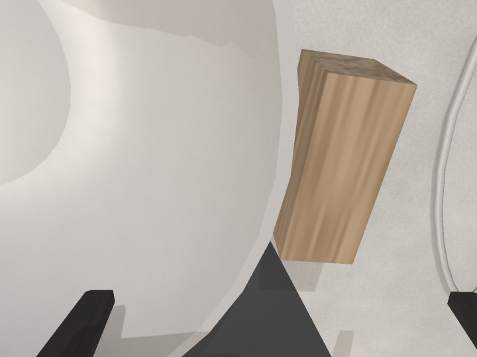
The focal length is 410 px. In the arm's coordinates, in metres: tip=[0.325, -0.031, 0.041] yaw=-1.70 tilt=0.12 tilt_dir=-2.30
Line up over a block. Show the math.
Block: at (339, 154)
Spot straight below the gripper: (255, 193)
Offset right in the picture ≈ 0.017 m
Offset up in the picture ≈ 0.028 m
Picture right, in the arm's axes = (cos(yaw), sin(yaw)) = (cos(-1.70), sin(-1.70)) = (-0.129, -0.992)
Picture up, in the arm's axes = (-sin(yaw), cos(yaw)) = (0.992, -0.129)
Move = offset right · picture right + offset up · picture up = 0.017 · (-0.129, -0.992) + 0.028 · (0.992, -0.129) = (0.026, -0.020) m
New position = tip + move = (0.325, -0.031) + (0.026, -0.020) = (0.351, -0.051) m
Distance to move = √(0.026² + (-0.020)²) = 0.033 m
Already lined up (within 0.02 m)? 0.033 ≥ 0.02, so no
